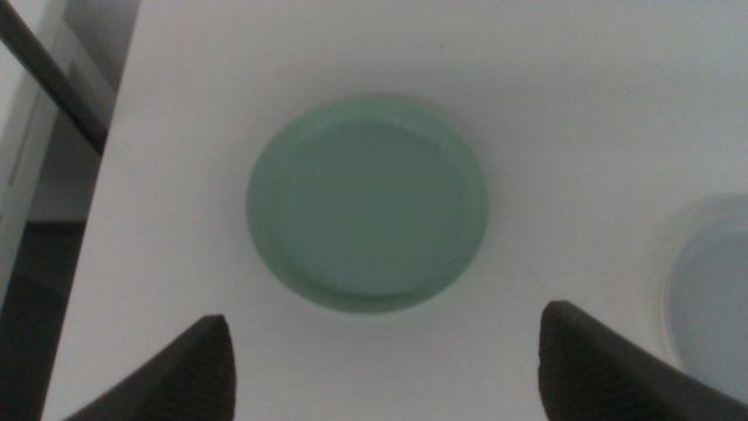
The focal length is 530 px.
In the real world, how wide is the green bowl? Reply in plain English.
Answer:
Looks like 18.5 centimeters.
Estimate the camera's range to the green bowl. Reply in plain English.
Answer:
41.6 centimeters or so.
